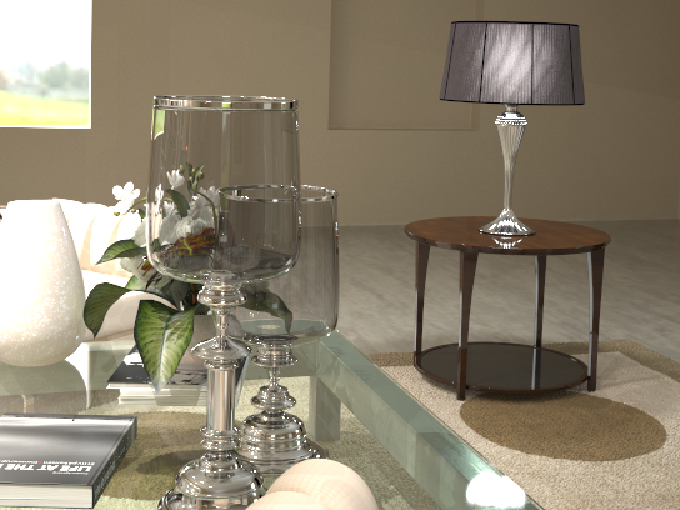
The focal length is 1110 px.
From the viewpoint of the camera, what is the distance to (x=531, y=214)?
24.2 ft

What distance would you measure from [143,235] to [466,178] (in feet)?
16.2

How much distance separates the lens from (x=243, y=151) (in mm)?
1683

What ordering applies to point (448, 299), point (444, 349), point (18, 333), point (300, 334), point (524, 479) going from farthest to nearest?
1. point (448, 299)
2. point (444, 349)
3. point (524, 479)
4. point (18, 333)
5. point (300, 334)

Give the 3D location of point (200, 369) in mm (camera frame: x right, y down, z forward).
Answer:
(-310, 252, 2511)

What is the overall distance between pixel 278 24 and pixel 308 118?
1.99 feet

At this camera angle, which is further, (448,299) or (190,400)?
(448,299)

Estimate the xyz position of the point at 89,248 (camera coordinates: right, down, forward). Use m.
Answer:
(-0.82, -0.03, 3.67)

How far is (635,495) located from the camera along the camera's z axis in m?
2.77

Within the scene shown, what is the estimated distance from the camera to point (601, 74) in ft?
24.1

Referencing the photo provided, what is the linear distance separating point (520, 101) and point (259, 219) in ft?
5.97

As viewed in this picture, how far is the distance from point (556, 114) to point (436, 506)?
9.61 ft

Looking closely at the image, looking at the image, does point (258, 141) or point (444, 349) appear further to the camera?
point (444, 349)

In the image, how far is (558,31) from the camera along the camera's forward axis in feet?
11.0

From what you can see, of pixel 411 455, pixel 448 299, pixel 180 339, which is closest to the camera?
pixel 180 339

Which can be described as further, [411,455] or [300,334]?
[411,455]

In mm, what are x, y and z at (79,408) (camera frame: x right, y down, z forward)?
(-1582, 922, 6894)

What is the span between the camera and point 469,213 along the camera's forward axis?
285 inches

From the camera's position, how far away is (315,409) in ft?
19.5

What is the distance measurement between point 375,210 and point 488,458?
4.15m

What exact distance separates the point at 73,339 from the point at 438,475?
10.6 ft

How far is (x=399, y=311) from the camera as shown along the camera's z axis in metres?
4.71

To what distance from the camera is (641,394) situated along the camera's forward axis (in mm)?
3575
